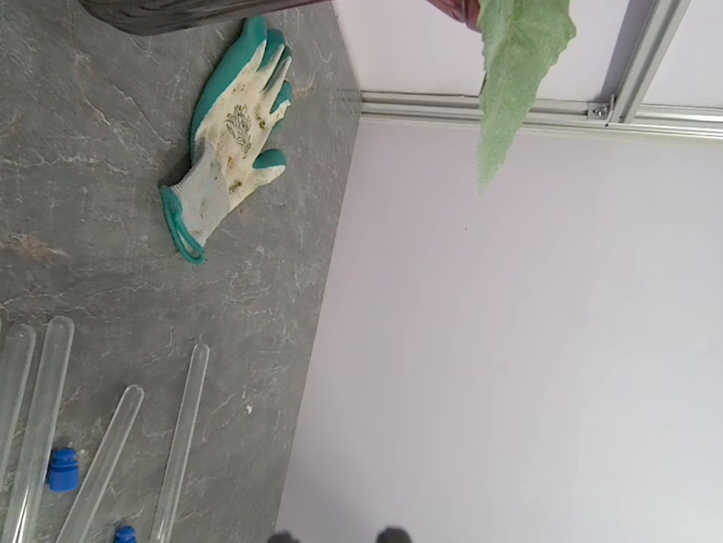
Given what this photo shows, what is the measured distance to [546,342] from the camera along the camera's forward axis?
76.8 centimetres

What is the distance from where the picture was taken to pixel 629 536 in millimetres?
704

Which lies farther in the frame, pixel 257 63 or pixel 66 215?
pixel 257 63

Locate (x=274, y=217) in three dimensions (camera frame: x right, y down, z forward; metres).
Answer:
(-0.096, -0.055, 0.570)

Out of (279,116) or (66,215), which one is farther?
(279,116)

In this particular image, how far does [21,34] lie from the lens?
242 millimetres

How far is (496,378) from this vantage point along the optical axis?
2.513ft

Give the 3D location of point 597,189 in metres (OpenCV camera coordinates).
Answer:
(0.340, -0.113, 0.806)

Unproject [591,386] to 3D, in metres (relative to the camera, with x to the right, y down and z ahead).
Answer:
(0.305, 0.144, 0.748)

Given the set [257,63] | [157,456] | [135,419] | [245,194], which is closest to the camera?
[135,419]

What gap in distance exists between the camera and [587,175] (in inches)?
32.01

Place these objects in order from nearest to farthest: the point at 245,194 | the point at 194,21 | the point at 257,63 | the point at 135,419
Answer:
the point at 194,21 < the point at 135,419 < the point at 257,63 < the point at 245,194

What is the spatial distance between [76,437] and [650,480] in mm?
687

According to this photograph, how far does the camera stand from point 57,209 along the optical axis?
0.912 feet

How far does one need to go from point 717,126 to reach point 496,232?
12.77 inches

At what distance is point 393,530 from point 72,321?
270 millimetres

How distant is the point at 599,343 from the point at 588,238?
0.140 m

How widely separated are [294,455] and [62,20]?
0.632 m

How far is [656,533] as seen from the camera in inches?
27.57

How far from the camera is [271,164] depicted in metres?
0.489

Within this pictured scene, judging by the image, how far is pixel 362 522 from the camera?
747 mm

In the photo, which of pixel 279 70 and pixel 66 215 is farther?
pixel 279 70

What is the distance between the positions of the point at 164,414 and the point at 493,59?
0.341 meters
